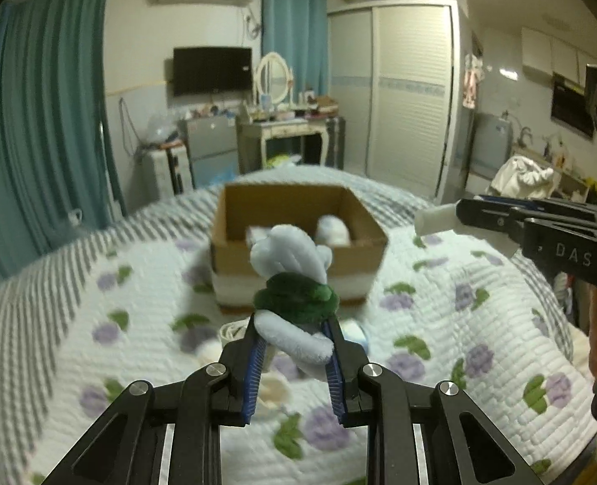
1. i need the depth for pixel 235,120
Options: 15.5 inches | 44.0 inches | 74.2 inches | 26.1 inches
74.2 inches
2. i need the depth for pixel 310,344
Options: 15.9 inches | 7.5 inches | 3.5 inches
3.5 inches
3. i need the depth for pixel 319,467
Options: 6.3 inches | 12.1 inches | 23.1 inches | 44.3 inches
6.3 inches
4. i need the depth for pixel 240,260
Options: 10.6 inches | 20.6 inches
10.6 inches
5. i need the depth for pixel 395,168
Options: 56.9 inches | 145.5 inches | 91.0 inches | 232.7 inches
91.0 inches
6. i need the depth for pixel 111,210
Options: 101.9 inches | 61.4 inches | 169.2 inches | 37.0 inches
61.4 inches
